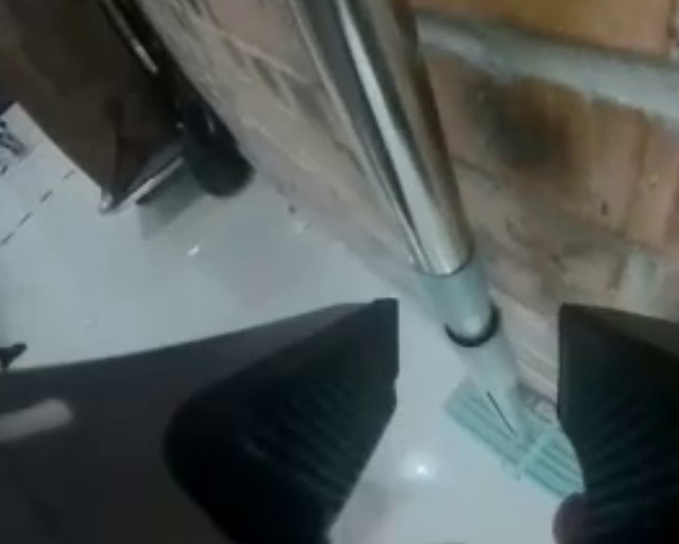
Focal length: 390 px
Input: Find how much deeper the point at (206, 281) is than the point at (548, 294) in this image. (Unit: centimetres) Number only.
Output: 129.4
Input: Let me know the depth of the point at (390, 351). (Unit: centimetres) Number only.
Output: 11.2
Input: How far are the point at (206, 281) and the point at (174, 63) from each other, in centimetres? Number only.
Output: 77.5
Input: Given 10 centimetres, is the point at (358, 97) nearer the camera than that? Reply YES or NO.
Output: YES.
